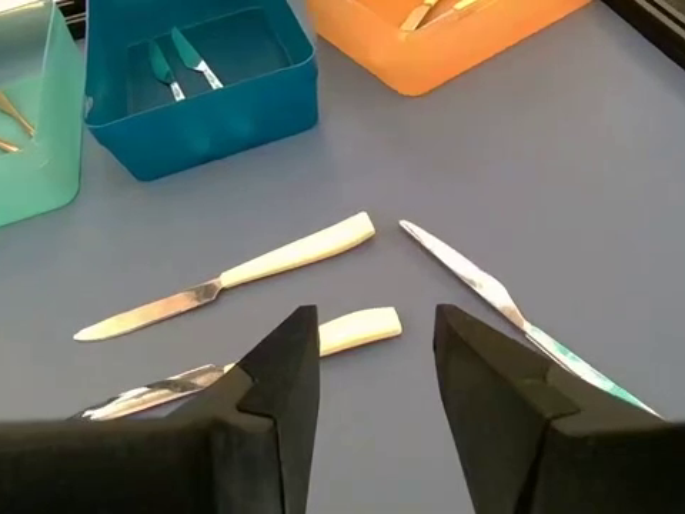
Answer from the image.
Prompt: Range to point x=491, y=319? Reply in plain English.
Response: Measured from the camera, point x=491, y=319 is 28.3 cm away.

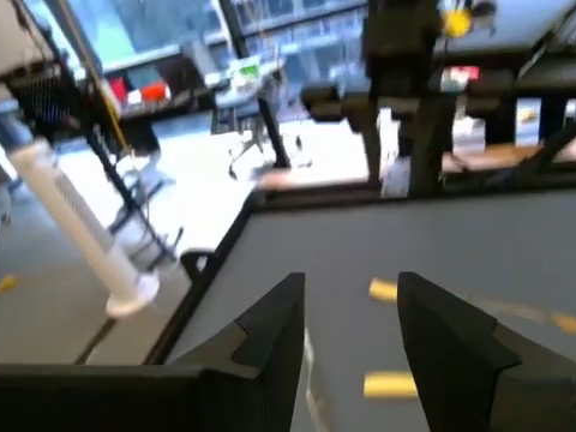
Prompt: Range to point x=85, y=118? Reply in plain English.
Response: Measured from the camera, point x=85, y=118 is 219.9 cm away.

